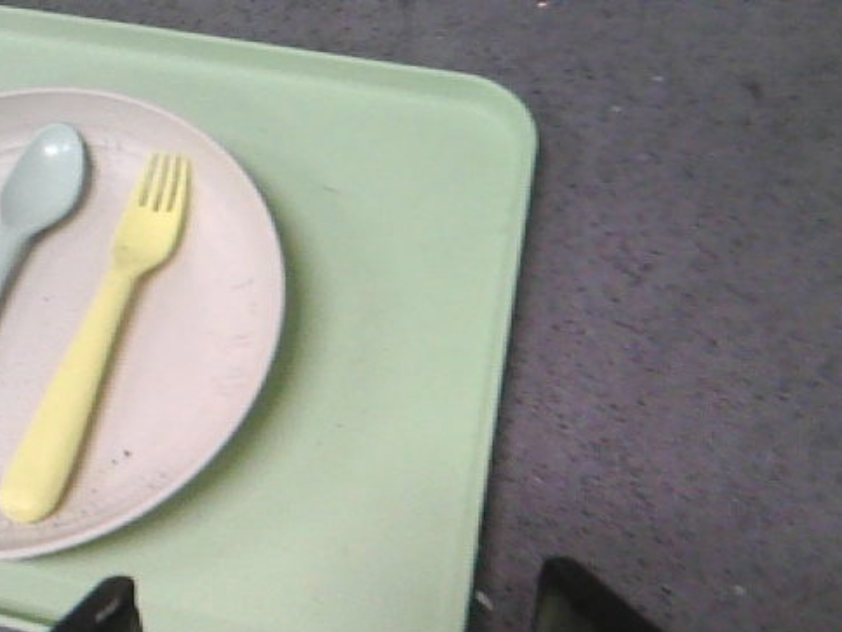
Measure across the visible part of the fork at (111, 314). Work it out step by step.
Physical size ~ 16.4 cm
Edges: (18, 523), (183, 157)
Size in the image = sqrt((183 - 18)**2 + (523 - 157)**2) = 401 px
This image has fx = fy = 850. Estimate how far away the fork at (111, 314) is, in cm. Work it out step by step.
Distance = focal length * physical size / size in the image = 850 * 16.4 / 401 = 34.8 cm
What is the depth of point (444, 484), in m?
0.31
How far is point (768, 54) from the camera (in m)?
0.39
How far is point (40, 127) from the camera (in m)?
0.37
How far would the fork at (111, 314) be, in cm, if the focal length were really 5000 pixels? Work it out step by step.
Distance = focal length * physical size / size in the image = 5000 * 16.4 / 401 = 204.5 cm
